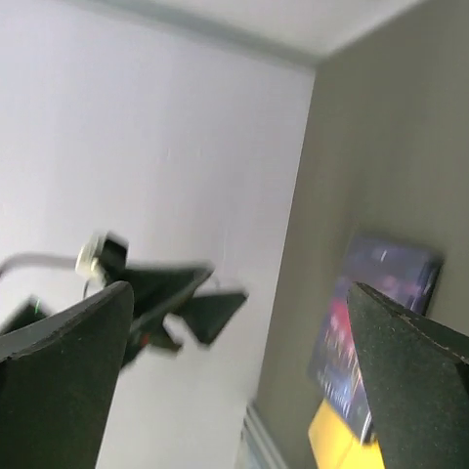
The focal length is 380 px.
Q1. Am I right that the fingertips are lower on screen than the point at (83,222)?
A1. yes

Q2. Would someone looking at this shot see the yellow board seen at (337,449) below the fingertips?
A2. yes

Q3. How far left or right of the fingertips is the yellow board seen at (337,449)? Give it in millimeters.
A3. 116 to the right

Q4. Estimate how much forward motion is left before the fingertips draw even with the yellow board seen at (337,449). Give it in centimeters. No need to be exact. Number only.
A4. 2

